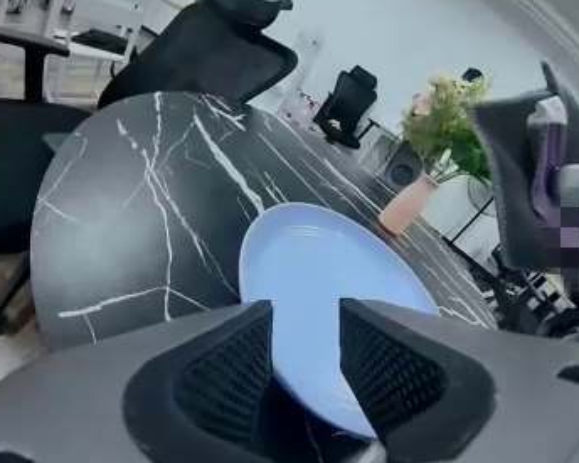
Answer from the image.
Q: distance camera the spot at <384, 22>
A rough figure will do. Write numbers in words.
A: Two hundred seven centimetres
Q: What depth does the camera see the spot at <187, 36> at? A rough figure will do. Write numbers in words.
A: Sixty-five centimetres
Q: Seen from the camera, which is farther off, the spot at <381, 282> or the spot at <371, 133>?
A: The spot at <371, 133>
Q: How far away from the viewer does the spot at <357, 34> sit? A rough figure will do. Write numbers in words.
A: Two hundred twenty-two centimetres
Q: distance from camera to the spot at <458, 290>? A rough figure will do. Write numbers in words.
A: Forty-six centimetres
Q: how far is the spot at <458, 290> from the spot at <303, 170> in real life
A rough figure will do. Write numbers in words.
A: Forty centimetres
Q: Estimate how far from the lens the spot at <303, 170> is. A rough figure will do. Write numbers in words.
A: Forty-seven centimetres
